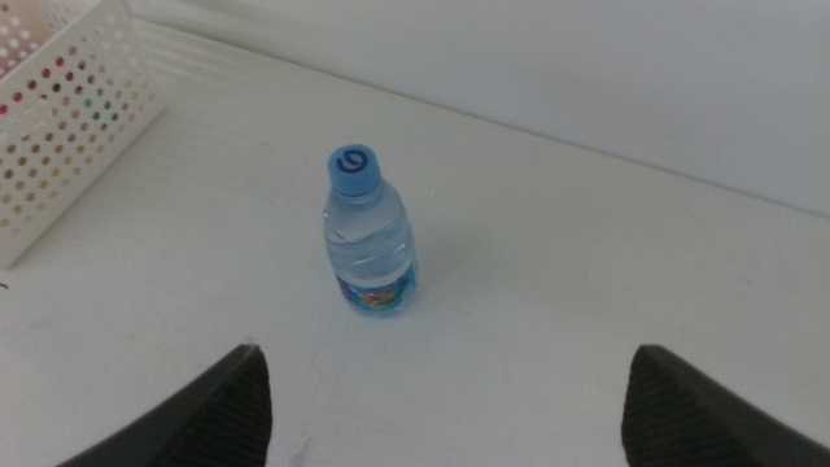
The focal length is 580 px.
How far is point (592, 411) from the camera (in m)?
0.429
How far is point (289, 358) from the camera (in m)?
0.465
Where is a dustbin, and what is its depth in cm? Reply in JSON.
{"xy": [65, 117], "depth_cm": 51.9}
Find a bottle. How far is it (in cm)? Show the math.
Position in the image: (367, 234)
Endpoints: (325, 235), (408, 222)
Size in the image = √((408 - 325)² + (235 - 222)²) = 84 px
Real size ≈ 5.9 cm
Depth = focal length · real size / size in the image = 580 · 5.9 / 84 = 40.7 cm
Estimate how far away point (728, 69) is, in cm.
45.9
